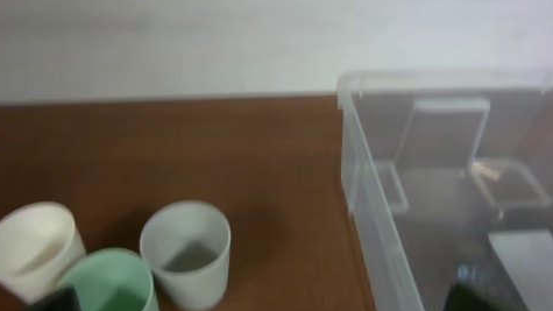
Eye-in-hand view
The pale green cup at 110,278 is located 28 cm from the end effector's fingertips.
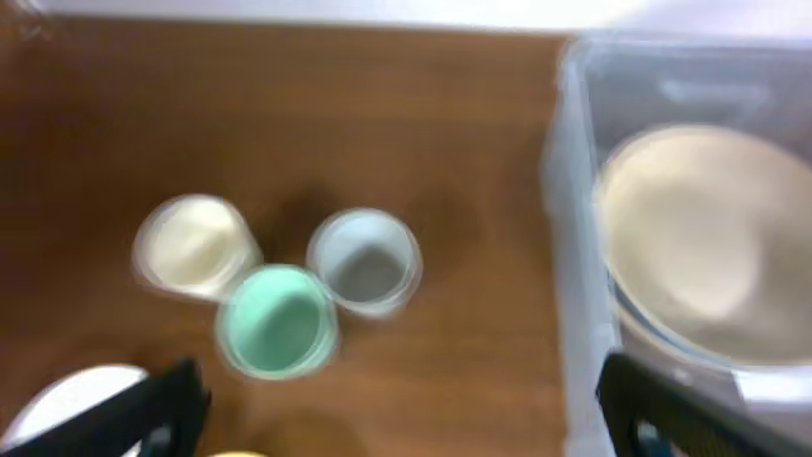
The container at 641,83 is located 36 cm from the end effector's fingertips.
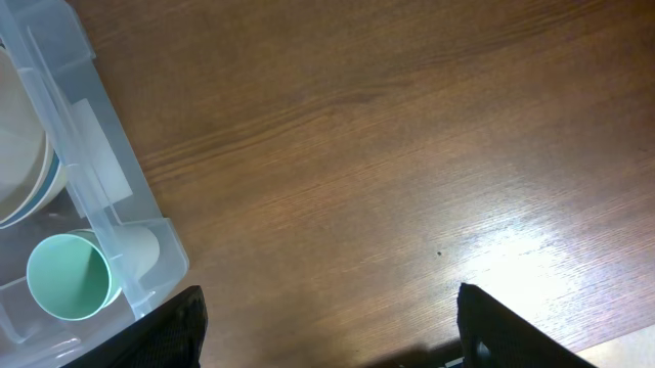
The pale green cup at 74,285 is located 32 cm from the end effector's fingertips.
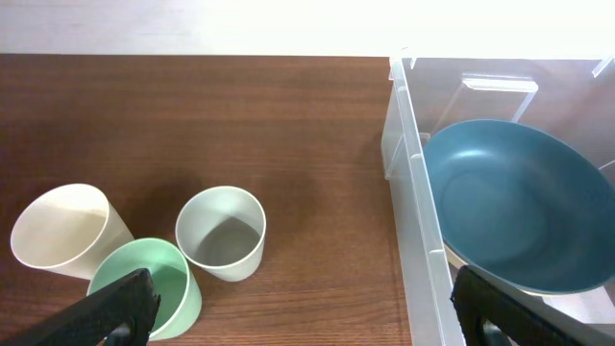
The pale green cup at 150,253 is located 23 cm from the end effector's fingertips.
